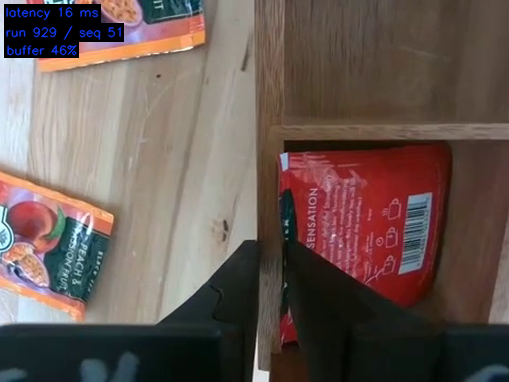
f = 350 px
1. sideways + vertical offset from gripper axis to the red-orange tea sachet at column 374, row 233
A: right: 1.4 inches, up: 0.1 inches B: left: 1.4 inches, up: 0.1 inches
A
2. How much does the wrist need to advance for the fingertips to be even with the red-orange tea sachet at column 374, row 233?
0.3 inches
